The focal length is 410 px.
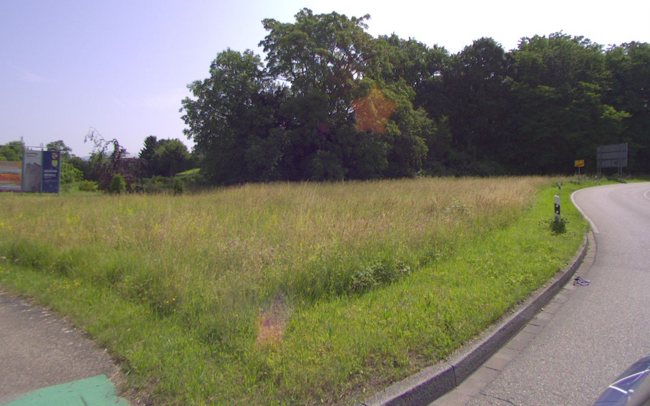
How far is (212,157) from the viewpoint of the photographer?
45759mm

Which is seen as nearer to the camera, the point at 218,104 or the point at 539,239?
the point at 539,239

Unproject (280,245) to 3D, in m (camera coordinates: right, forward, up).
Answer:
(-0.76, 6.92, -0.69)

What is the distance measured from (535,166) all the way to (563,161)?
5.03 meters

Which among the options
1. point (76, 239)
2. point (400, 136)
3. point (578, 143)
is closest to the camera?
point (76, 239)

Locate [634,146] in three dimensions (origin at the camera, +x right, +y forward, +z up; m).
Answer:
(42.93, 60.35, 7.64)

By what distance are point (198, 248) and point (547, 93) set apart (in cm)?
6590

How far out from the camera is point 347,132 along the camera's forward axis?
137 ft

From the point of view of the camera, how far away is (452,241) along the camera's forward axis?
8.42 metres

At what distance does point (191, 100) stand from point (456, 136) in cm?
4400

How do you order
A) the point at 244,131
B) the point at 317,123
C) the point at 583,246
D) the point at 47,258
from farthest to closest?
the point at 244,131 → the point at 317,123 → the point at 583,246 → the point at 47,258

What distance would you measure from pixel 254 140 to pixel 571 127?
4695 cm

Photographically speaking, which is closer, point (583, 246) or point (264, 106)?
point (583, 246)

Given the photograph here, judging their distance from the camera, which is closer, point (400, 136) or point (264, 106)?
point (264, 106)

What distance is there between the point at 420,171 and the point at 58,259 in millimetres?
50963

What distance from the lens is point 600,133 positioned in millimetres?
60639

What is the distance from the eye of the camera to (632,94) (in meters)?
64.3

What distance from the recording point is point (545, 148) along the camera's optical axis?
6397 centimetres

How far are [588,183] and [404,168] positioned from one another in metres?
19.1

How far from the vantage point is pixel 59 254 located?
632cm

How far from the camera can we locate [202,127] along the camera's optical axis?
44801mm

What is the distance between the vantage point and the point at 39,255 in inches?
254

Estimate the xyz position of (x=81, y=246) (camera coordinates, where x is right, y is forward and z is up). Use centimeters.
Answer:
(-409, 661, -70)
